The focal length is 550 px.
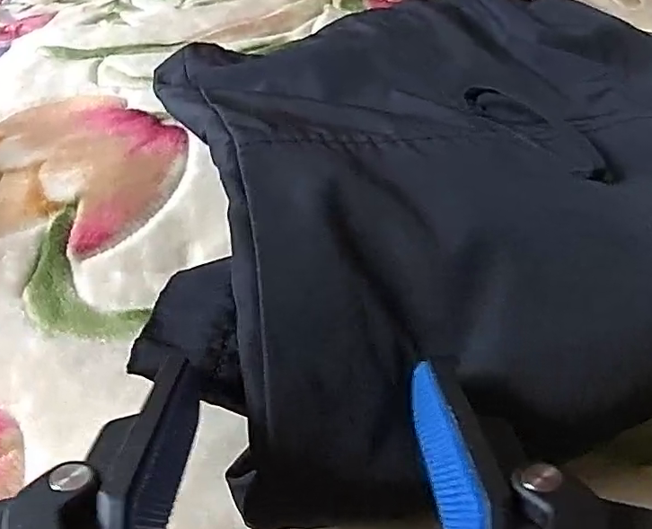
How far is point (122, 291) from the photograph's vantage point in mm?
197

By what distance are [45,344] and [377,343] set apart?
119mm

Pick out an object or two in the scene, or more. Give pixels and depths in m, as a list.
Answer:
- floral bed (32, 190): 0.240 m

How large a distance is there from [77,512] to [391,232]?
9.8 cm

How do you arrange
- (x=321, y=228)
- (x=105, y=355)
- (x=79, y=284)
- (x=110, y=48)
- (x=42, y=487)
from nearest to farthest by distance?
(x=42, y=487) < (x=321, y=228) < (x=105, y=355) < (x=79, y=284) < (x=110, y=48)

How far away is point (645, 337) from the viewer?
0.415 ft

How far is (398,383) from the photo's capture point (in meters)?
0.120

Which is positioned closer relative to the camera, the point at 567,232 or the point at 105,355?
the point at 567,232

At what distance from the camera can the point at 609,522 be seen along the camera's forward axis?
0.070 metres

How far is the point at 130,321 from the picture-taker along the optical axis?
7.30 inches

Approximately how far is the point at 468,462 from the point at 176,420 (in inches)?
2.03

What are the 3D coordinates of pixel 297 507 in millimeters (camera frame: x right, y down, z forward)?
(-6, 53, 114)

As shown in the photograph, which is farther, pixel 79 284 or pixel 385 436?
pixel 79 284

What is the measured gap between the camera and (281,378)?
4.53 inches

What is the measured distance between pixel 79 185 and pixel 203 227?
2.80 inches

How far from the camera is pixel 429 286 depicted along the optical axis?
13.2 centimetres

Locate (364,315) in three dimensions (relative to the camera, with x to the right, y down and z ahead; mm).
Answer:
(9, 11, 124)

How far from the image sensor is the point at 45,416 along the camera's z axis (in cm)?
15.1
